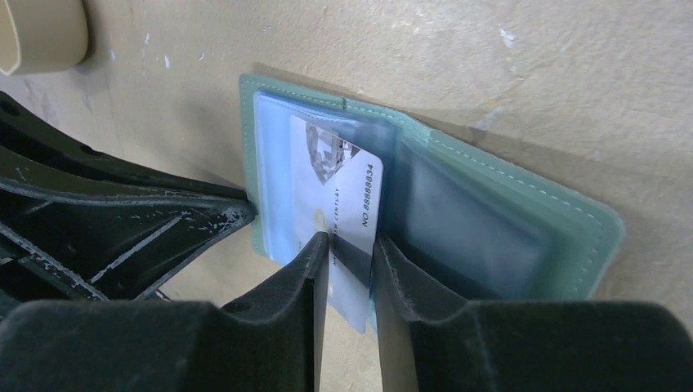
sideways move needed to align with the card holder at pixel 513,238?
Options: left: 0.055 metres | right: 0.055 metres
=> right: 0.055 metres
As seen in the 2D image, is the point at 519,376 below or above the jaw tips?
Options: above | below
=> below
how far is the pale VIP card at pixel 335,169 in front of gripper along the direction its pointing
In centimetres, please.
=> 1.4 centimetres
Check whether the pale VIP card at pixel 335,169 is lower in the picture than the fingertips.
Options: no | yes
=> no
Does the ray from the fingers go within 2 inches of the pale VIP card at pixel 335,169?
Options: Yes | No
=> Yes
